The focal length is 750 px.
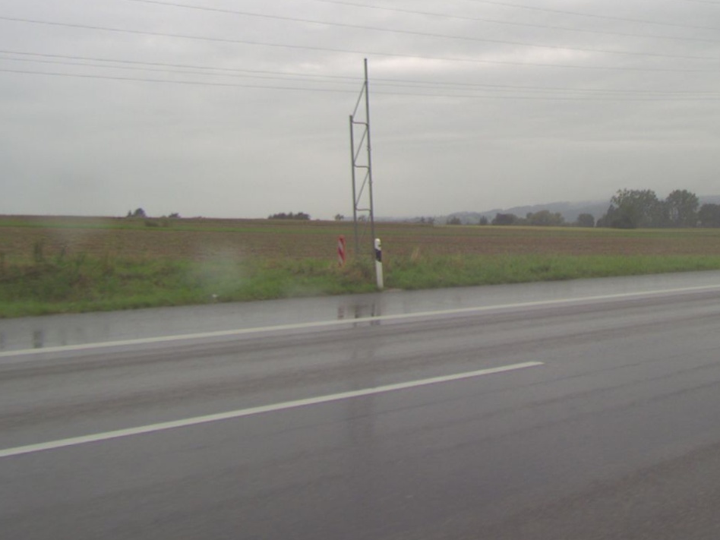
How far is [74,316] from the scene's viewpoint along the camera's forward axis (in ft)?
40.5

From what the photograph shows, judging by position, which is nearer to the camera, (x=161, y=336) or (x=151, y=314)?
(x=161, y=336)

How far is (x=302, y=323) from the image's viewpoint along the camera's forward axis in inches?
432

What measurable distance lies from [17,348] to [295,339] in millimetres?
3061

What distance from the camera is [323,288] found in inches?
609

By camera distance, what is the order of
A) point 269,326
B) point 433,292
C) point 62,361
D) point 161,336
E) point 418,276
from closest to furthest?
1. point 62,361
2. point 161,336
3. point 269,326
4. point 433,292
5. point 418,276

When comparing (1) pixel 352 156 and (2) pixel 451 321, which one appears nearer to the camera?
(2) pixel 451 321

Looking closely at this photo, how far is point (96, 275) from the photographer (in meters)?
16.5

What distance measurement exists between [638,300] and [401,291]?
4883mm

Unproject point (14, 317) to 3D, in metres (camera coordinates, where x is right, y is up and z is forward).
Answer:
(-5.22, -0.66, 12.30)

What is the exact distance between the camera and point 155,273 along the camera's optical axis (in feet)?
54.5

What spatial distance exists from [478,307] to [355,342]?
4.00m

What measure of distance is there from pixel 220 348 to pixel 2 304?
5.61 metres

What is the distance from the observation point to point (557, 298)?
45.8 ft

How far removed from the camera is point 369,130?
701 inches

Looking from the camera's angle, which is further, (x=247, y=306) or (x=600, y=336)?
(x=247, y=306)

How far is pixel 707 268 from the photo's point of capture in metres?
22.6

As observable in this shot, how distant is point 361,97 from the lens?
694 inches

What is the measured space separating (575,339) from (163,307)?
7.19 metres

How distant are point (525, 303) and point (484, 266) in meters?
6.79

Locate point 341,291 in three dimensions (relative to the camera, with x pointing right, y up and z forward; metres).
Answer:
(-0.33, -0.40, 15.46)

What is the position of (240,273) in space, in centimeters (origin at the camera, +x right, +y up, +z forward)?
(-270, -6, 1783)

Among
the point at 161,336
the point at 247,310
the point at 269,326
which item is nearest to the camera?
the point at 161,336
